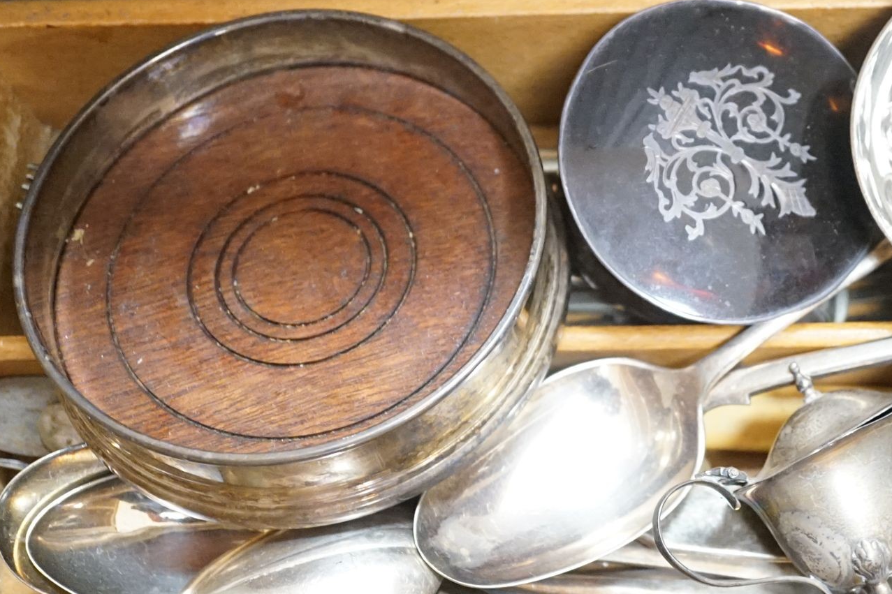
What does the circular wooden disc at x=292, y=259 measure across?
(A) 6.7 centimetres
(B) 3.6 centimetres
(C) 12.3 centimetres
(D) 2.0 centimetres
C
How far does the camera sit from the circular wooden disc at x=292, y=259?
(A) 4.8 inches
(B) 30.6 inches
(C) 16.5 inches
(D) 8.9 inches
C
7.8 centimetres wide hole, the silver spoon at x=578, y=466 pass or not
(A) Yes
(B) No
A
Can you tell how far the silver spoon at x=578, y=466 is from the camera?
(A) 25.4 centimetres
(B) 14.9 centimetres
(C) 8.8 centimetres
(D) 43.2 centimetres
D
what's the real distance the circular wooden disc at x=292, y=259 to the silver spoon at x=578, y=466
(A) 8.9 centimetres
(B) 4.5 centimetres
A
